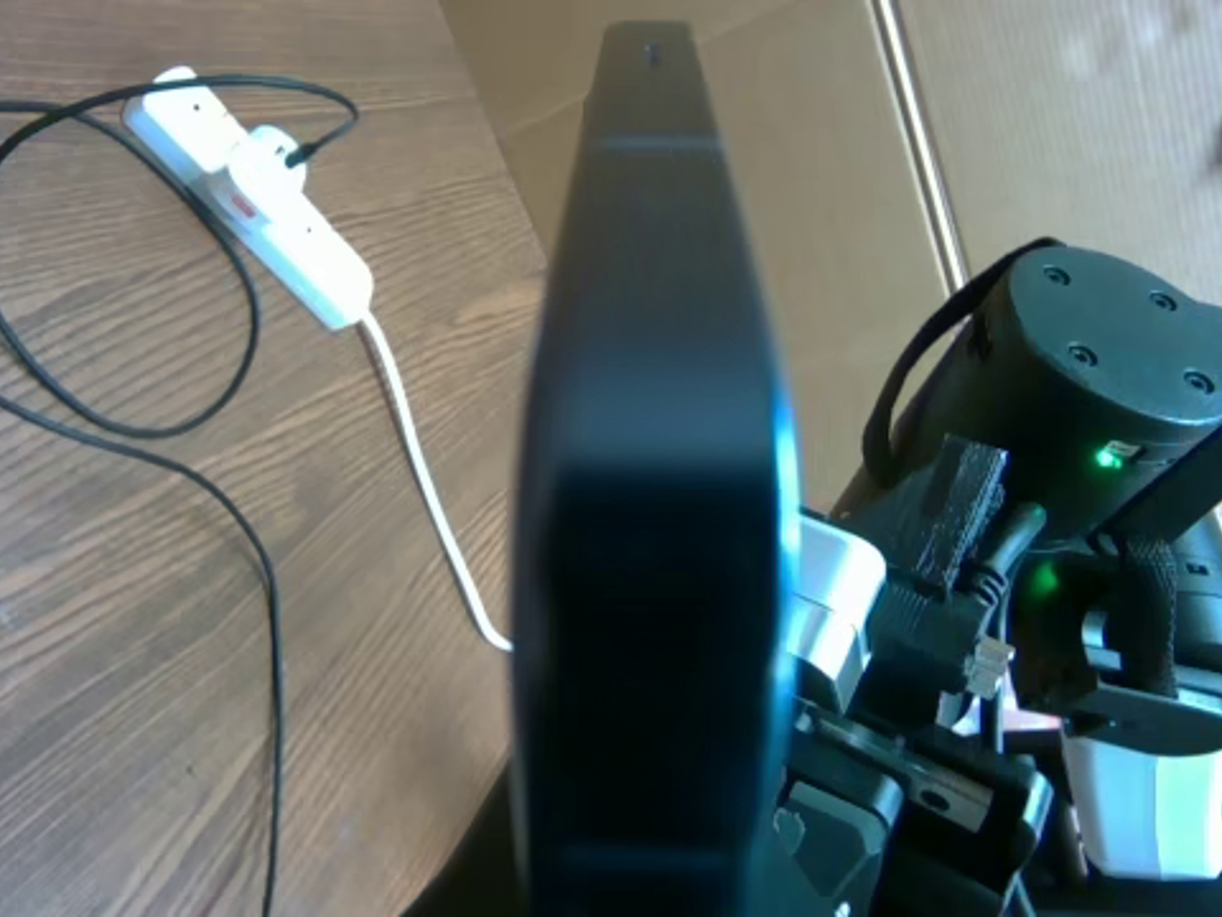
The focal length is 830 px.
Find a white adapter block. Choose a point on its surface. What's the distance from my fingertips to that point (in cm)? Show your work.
Where the fingertips would meet: at (582, 753), depth ≈ 9.5 cm
White adapter block: at (222, 161), depth ≈ 54.0 cm
Ahead = object depth - fingertip depth = 54.0 - 9.5 = 44.5 cm
Right of the fingertips ≈ -24.0 cm
Down from the fingertips ≈ -23.0 cm
Total distance = √(ahead² + right² + down²) = √(44.5² + (-24.0)² + (-23.0)²) = 55.5 cm
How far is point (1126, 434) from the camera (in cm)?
18.3
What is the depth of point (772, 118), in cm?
88.4
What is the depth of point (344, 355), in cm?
65.6
